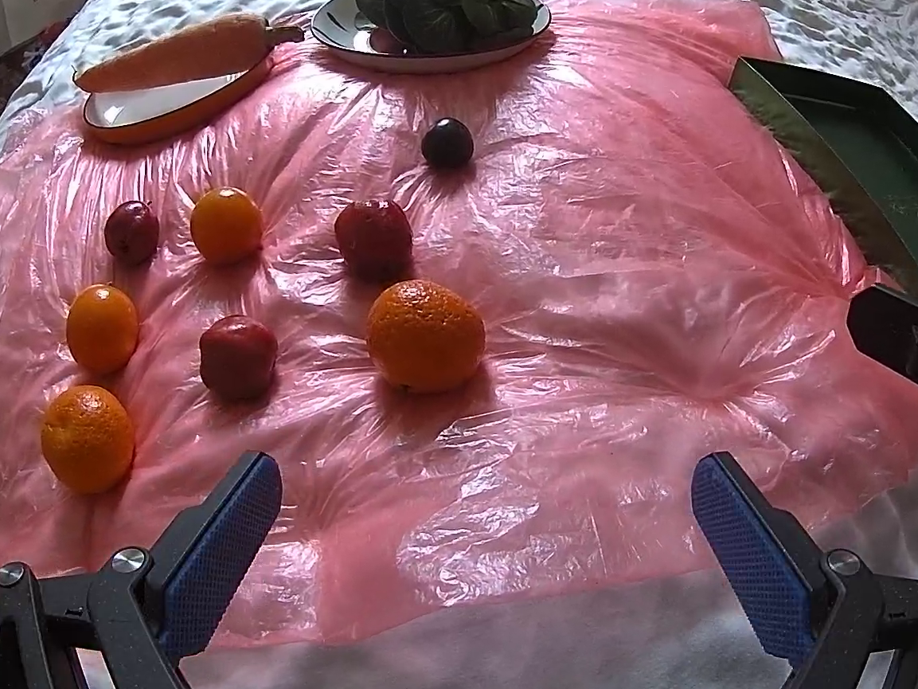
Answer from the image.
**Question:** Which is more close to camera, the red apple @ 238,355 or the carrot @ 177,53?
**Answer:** red apple

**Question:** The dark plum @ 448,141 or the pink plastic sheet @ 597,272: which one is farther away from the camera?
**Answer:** dark plum

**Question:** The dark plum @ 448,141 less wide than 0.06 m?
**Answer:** yes

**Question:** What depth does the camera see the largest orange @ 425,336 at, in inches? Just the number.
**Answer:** 6.5

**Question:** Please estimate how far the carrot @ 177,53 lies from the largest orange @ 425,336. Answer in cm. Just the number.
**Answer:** 31.1

